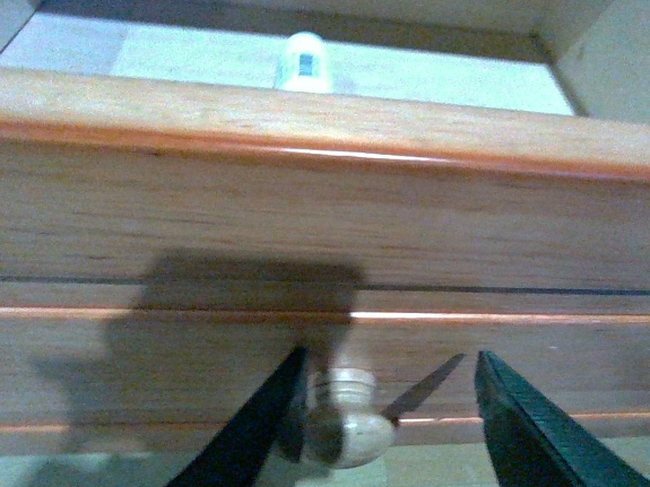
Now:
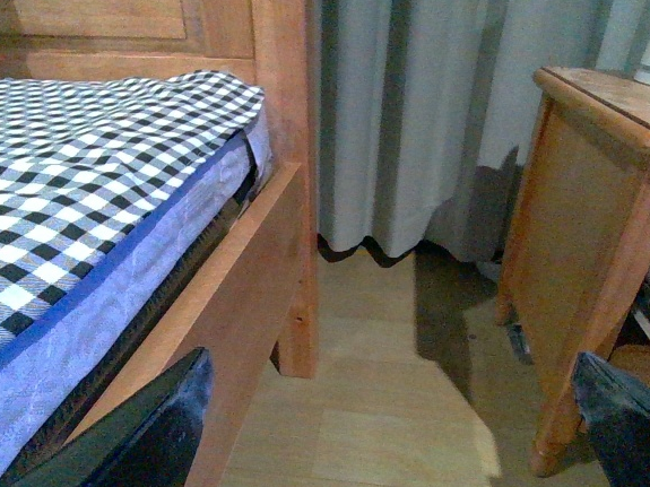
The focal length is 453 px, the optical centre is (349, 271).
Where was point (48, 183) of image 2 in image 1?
out of view
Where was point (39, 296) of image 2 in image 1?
out of view
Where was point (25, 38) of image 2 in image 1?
out of view
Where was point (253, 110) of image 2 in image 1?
out of view
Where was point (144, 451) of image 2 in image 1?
on the gripper
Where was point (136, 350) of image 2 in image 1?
out of view
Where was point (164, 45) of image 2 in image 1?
out of view
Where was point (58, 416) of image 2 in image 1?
out of view
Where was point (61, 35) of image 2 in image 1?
out of view
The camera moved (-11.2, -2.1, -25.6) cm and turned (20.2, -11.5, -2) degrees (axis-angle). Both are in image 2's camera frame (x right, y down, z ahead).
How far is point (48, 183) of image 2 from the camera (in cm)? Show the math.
Match in image 1: out of view, so can't triangulate
Estimated depth ≈ 25.5 cm
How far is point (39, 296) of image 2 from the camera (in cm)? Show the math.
Match in image 1: out of view, so can't triangulate
Estimated depth ≈ 19.7 cm
